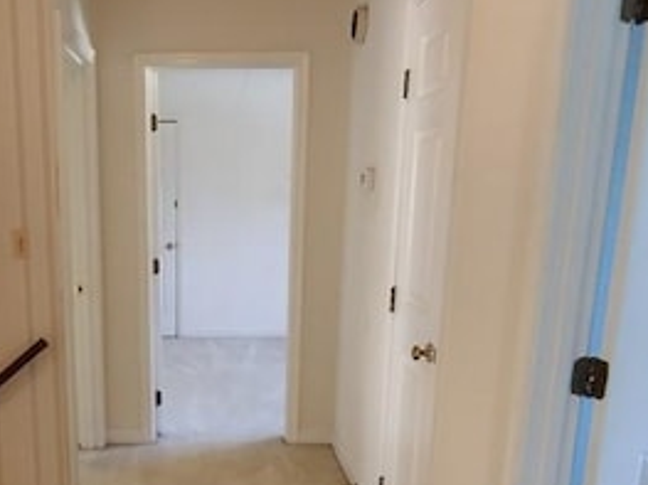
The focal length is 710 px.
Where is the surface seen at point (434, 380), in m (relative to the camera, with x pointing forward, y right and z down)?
(2.18, 0.32, 0.43)

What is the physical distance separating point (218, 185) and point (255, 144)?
1.62 feet

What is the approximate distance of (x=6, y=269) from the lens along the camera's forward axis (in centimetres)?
263

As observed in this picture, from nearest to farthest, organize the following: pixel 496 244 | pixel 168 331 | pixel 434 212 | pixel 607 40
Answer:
1. pixel 607 40
2. pixel 496 244
3. pixel 434 212
4. pixel 168 331

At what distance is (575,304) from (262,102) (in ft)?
17.4

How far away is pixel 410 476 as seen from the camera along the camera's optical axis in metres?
2.42

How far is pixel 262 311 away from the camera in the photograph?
6752mm

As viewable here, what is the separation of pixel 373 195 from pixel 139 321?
1.41m

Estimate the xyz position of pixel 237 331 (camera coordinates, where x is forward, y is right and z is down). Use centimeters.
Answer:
(672, -84, 87)

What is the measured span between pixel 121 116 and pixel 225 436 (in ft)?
5.95

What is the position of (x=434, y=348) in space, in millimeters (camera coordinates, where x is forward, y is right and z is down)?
(2199, 320, 331)

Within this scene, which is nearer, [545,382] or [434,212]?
[545,382]

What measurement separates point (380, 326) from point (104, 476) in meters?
1.53

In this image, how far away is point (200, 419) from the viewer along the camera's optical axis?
4178 millimetres

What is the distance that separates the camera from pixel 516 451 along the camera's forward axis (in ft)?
5.19

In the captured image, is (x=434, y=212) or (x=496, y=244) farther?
(x=434, y=212)

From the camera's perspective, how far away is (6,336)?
2.64m

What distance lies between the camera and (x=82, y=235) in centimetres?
347

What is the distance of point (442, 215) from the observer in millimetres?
2226

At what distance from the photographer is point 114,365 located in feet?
12.0

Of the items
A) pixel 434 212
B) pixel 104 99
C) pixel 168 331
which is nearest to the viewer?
pixel 434 212

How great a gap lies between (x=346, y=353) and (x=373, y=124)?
111cm

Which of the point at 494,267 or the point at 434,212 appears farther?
the point at 434,212
